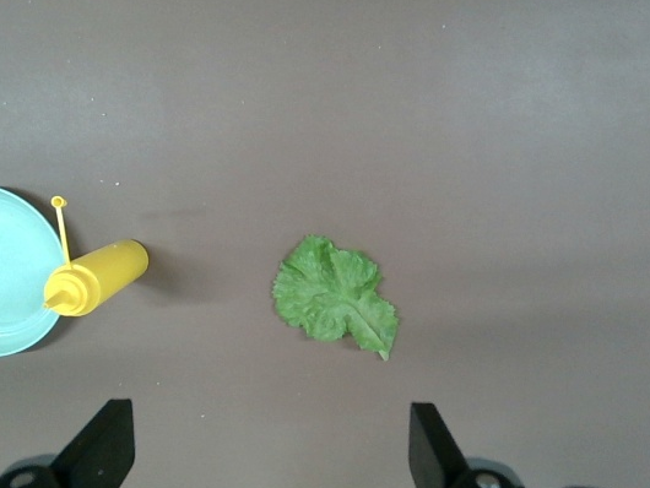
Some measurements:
### After a horizontal flip of the image, would the lettuce leaf @ (324,294) sit on the left side of the yellow squeeze bottle @ (87,281)?
Yes.

### Suppose a gust pushed the yellow squeeze bottle @ (87,281) leftward in the camera's view. Would that bring it nearer to the lettuce leaf @ (324,294) side to side?
No.

